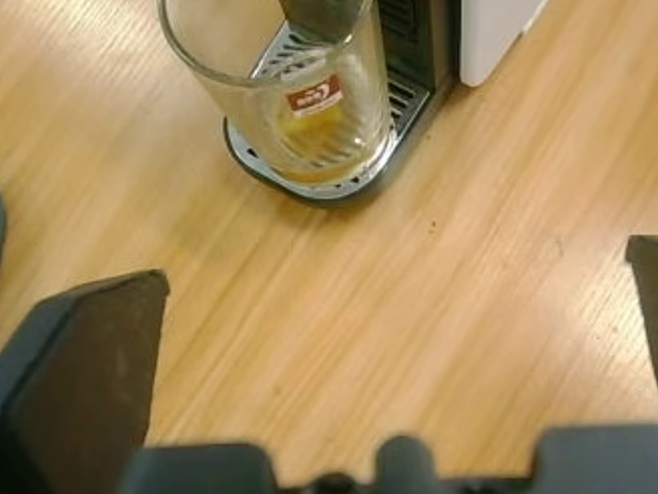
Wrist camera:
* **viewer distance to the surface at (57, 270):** 31.6 centimeters
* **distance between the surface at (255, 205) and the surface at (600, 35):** 19.4 centimeters
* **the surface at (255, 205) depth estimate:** 30.6 centimeters
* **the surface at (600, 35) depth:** 30.1 centimeters
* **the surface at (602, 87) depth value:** 29.1 centimeters
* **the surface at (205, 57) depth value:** 24.5 centimeters
